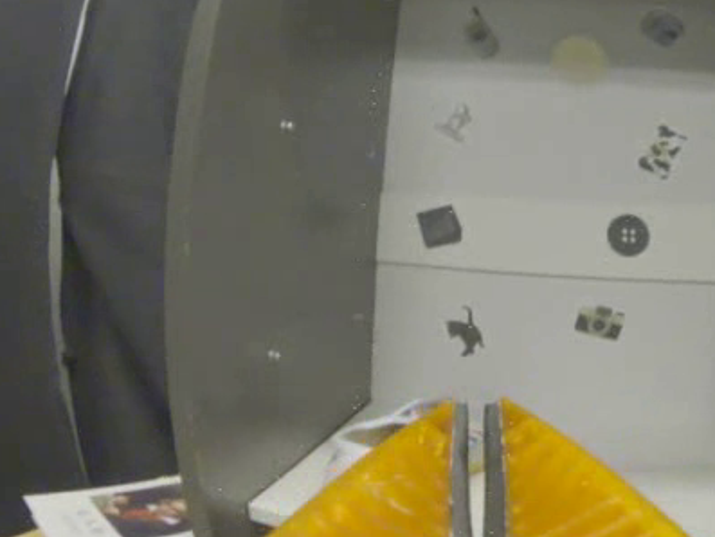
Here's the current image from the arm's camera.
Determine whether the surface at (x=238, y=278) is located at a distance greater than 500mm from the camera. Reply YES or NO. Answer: NO
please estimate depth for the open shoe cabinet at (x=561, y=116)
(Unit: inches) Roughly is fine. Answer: 19in or so.
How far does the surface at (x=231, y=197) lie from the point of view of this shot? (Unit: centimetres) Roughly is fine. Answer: 31cm.
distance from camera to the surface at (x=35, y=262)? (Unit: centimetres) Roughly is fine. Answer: Close to 93cm.
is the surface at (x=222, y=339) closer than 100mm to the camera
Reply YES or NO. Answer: NO
